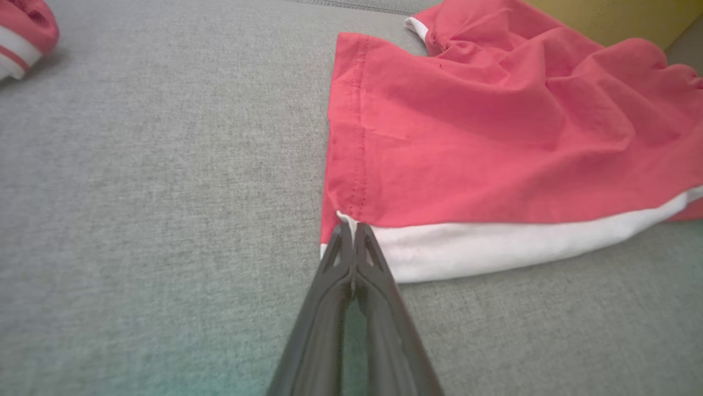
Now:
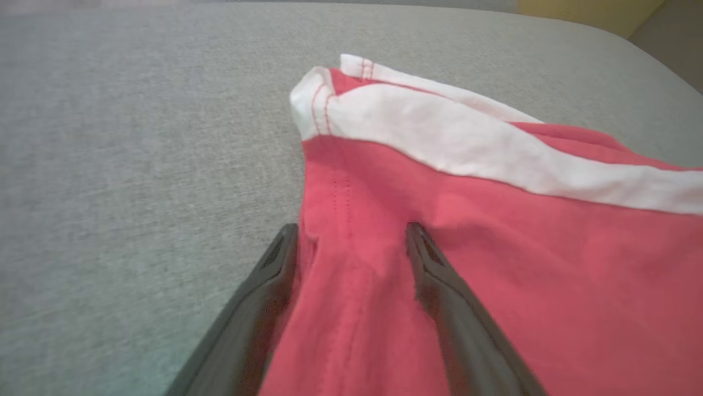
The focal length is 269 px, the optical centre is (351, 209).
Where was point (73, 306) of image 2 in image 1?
[215, 87]
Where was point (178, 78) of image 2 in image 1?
[281, 19]
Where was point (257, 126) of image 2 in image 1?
[328, 44]
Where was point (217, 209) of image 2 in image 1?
[299, 70]
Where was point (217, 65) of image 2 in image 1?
[305, 18]
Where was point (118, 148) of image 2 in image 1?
[245, 38]
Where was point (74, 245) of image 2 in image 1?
[218, 67]
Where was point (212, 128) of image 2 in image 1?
[300, 40]
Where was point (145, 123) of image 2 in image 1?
[261, 32]
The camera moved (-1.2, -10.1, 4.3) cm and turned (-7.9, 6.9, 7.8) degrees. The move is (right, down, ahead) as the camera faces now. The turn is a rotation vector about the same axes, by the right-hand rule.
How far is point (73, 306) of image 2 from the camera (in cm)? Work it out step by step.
Match in image 1: (215, 87)
Lens distortion: too large to triangulate
Estimated depth ≈ 7.7 cm
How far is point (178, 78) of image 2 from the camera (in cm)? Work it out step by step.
Match in image 1: (281, 19)
Lens distortion: small
With the camera's turn undone = (281, 19) rotated by (7.9, -6.9, -7.8) degrees = (201, -39)
Parallax in y = -39 - 78 = -117 px
Pixels from centre = -39 - 209 = -248 px
Depth = (focal length · move down - pixels from centre · move ahead) / parallax = (269 · (-10.1) - (-248) · 4.3) / (-117) = (-2716.9 - (-1066.4)) / (-117) = -1650.5 / (-117) = 14.1 cm
